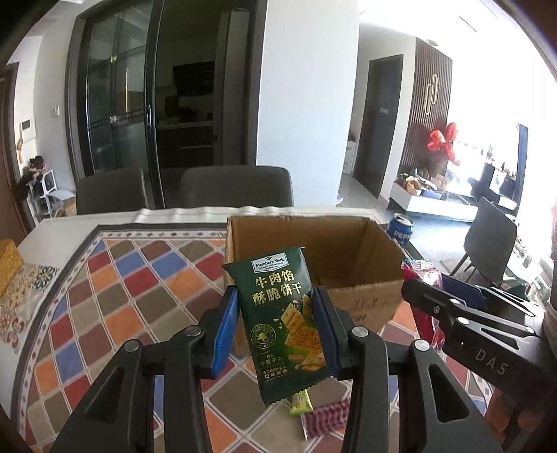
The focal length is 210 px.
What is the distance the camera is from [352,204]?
251.8 centimetres

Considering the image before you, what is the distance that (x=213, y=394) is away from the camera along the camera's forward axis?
0.22 metres

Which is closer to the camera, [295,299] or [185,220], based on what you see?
[295,299]

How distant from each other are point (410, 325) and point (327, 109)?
4.205 feet

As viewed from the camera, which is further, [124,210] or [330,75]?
[330,75]

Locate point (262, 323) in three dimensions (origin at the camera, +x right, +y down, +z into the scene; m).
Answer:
(-0.007, 0.046, 0.108)

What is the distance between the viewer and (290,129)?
1212 millimetres

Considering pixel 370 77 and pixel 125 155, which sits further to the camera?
pixel 370 77

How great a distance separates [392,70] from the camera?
1.95 meters

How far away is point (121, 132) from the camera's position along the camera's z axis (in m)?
1.14

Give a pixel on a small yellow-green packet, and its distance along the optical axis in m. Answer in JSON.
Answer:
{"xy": [300, 406], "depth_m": 0.211}

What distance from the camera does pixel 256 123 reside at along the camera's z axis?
1.17 meters

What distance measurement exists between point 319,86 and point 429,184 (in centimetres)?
178.3

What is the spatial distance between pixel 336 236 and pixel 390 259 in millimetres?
98

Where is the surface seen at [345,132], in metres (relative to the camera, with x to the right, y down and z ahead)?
(0.461, -0.694, 1.256)

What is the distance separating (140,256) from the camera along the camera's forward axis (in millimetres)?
435

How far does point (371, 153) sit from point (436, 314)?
11.437 feet

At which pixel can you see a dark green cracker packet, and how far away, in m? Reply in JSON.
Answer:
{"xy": [284, 324], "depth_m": 0.108}

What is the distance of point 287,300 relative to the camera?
0.11 m

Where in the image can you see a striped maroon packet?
[325, 420]

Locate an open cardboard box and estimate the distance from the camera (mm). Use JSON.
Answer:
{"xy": [362, 296], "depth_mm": 216}
